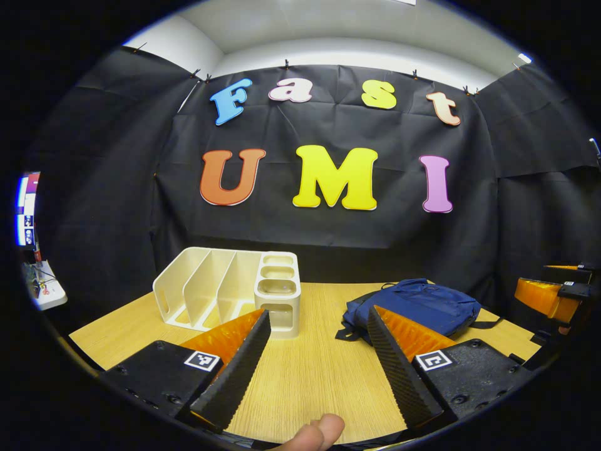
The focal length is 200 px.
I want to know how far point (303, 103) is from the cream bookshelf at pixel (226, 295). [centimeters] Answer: 93.6 centimeters.
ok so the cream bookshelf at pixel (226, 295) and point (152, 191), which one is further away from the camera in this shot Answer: Point (152, 191).
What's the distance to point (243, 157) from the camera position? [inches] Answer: 31.7 inches.
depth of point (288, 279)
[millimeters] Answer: 434 millimeters.
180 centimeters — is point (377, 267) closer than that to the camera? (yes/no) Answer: Yes.
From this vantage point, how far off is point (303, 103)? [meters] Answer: 0.774 meters.
